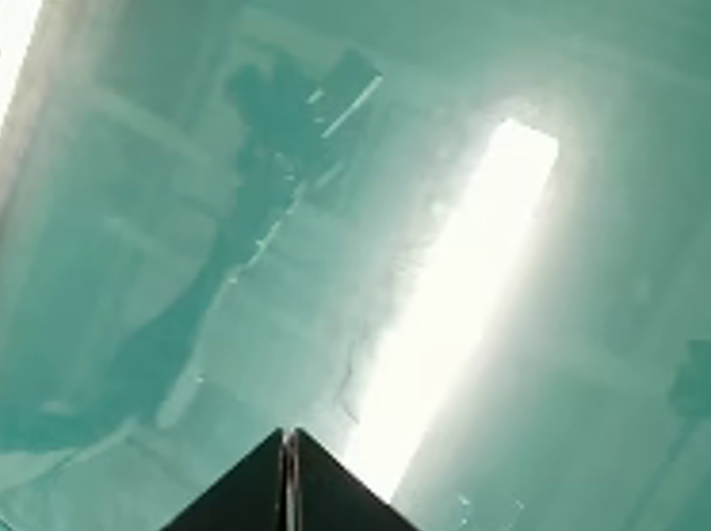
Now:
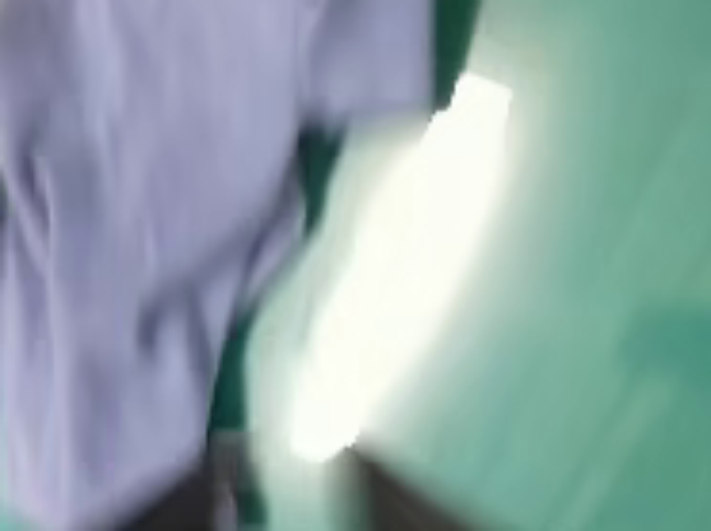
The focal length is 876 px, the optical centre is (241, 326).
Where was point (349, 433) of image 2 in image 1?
[387, 485]
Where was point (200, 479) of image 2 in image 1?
on the gripper
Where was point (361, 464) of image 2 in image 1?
on the gripper
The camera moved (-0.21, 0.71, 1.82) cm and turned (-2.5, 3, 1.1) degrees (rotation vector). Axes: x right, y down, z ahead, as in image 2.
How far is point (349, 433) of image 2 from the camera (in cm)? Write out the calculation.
In image 1: (387, 485)
Lens distortion: small
Without the rotation = (387, 485) rotated by (2.5, -3, -1.1) degrees = (342, 442)
Shift in y = 442 - 433 = 9 px, too small to triangulate
Estimated depth ≈ 46.5 cm
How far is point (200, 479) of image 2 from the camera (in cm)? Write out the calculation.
In image 1: it moves with the camera, so can't triangulate
Estimated depth ≈ 14.8 cm
